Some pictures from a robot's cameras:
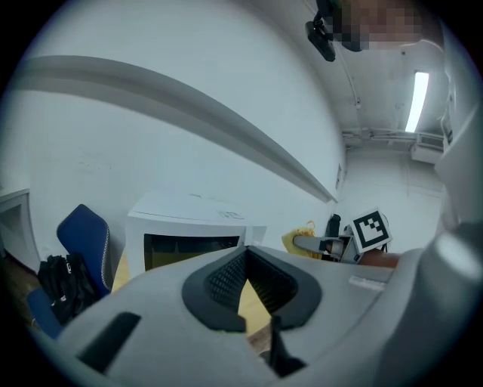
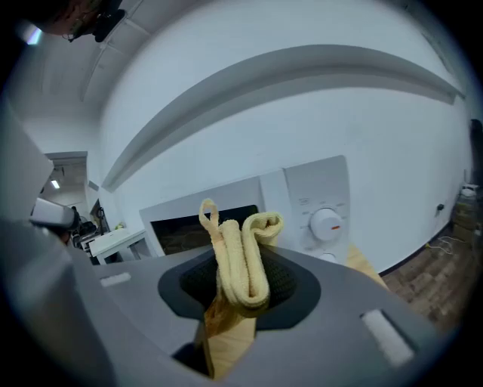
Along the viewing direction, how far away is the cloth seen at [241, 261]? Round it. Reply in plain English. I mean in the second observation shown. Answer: I'd estimate 0.07 metres.
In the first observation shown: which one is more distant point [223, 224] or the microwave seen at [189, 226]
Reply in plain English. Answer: Point [223, 224] is farther.
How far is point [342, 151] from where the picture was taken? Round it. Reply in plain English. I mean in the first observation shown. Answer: Roughly 2.14 metres.
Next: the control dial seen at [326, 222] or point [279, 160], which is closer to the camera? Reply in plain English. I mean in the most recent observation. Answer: The control dial seen at [326, 222], I think.
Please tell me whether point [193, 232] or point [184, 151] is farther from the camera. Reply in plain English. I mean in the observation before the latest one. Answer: My answer is point [184, 151].
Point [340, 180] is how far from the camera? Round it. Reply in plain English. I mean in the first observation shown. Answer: Point [340, 180] sits about 2.29 metres away.
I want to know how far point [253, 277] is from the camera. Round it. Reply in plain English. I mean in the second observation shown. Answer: Depth: 0.07 metres.
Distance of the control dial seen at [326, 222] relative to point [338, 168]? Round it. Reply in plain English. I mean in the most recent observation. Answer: roughly 0.07 metres
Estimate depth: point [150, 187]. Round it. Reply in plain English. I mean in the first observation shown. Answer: I'd estimate 0.51 metres.
